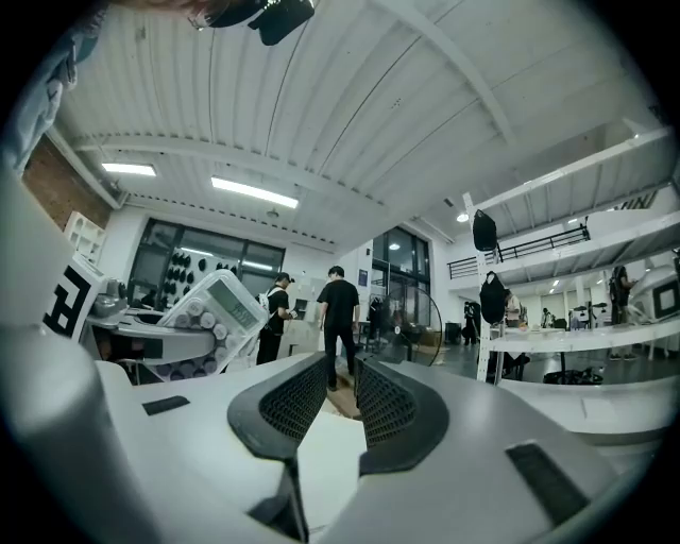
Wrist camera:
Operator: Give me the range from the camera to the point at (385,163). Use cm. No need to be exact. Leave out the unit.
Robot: 165
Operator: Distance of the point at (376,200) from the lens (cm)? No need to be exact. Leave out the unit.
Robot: 231
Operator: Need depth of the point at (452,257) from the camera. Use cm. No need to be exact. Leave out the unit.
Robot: 659
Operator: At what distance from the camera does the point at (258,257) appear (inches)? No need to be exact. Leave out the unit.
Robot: 135
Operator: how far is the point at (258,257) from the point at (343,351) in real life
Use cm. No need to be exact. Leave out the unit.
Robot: 281
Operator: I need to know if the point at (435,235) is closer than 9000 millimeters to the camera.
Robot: yes
